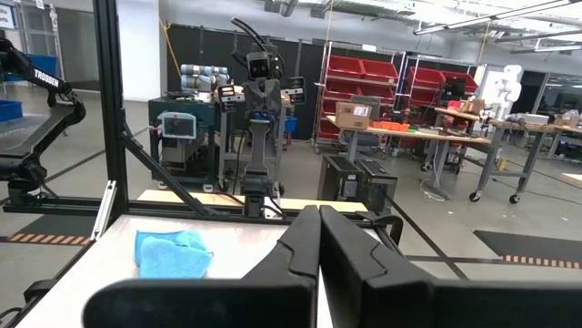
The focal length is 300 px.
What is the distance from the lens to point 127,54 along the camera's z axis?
446.5 cm

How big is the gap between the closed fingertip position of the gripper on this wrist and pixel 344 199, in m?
2.38

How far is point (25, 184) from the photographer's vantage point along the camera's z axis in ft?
2.40

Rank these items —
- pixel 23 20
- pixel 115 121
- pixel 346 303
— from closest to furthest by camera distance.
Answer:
1. pixel 346 303
2. pixel 115 121
3. pixel 23 20

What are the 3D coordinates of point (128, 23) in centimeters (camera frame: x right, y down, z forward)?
(-247.2, -213.4, 436.8)

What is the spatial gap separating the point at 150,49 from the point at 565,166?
7.72 meters

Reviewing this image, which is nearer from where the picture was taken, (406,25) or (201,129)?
(201,129)

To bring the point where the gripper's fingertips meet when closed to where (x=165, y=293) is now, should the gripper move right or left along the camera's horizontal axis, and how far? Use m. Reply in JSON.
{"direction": "left", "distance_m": 0.026}

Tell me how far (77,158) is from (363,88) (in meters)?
3.80

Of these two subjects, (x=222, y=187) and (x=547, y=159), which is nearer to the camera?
(x=222, y=187)

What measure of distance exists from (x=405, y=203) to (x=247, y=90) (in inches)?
119.05

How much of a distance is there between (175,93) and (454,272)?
8.984ft

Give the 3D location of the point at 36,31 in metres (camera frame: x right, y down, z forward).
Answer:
(-3.252, -1.696, 3.689)

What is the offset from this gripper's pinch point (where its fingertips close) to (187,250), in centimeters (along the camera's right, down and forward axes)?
(-20.8, 14.1, 44.1)

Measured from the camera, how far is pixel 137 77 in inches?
179.71

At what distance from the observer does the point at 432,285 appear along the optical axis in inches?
1.46

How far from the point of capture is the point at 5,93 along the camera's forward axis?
3739 millimetres

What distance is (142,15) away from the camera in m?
4.34

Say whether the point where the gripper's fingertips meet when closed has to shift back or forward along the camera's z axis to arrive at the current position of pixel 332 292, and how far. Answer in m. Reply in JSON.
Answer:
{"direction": "back", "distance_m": 0.027}

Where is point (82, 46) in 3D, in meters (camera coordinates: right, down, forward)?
(-3.003, -1.684, 4.133)

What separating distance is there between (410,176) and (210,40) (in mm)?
3363

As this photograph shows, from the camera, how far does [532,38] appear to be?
4826mm

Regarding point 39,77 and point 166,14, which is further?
point 166,14

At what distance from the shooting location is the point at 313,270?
61mm

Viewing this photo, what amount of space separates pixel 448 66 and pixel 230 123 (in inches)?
149.21

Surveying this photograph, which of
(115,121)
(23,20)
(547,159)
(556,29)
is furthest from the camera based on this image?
(547,159)

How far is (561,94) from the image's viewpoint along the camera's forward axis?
5.05 metres
